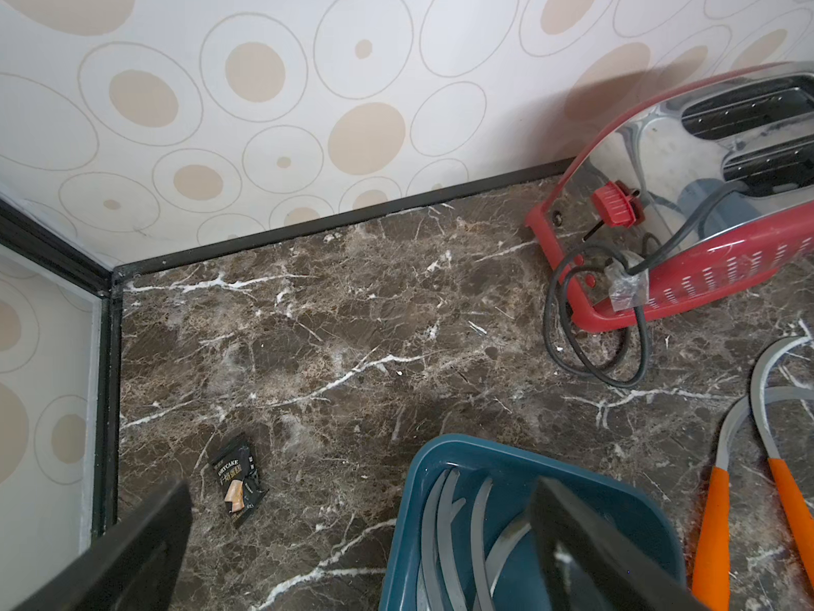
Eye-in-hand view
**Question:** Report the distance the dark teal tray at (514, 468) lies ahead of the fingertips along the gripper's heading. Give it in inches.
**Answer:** 8 inches

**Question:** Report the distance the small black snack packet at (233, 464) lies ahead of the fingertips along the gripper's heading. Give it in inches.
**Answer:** 8 inches

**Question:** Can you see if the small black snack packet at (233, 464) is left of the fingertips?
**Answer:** Yes

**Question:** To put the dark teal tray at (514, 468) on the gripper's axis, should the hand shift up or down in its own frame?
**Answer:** Down

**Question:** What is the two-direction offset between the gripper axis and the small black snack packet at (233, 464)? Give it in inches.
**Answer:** Left: 6 inches; down: 9 inches

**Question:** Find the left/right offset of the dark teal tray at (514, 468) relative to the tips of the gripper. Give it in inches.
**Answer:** Right: 6 inches

